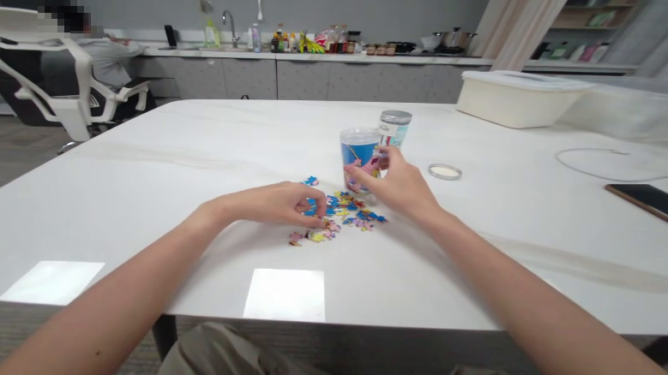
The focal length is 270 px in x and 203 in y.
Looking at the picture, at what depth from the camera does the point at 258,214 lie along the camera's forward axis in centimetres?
29.4

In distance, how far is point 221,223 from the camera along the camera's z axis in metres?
0.27

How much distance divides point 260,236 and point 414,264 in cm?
18.1

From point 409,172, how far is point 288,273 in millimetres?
210

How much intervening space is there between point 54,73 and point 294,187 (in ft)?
6.57

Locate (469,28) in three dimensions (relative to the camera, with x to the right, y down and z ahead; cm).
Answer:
(109.8, -173.4, 212.8)

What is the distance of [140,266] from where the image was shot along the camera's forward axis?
22.8cm

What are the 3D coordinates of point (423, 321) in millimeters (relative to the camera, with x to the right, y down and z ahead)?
(79, 160, 276)

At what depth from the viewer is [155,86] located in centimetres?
175.8

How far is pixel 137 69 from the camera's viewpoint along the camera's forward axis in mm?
1843

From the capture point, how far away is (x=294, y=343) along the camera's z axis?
84.1 cm

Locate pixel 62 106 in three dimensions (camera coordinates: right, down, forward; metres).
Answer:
(-1.626, -0.645, 1.360)

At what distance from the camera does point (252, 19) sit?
195.1cm

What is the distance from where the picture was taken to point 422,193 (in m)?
0.33

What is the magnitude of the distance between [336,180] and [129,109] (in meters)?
2.00

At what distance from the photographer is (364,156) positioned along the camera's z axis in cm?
36.1

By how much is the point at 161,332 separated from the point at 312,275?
552 mm

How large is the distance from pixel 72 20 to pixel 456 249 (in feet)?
7.12
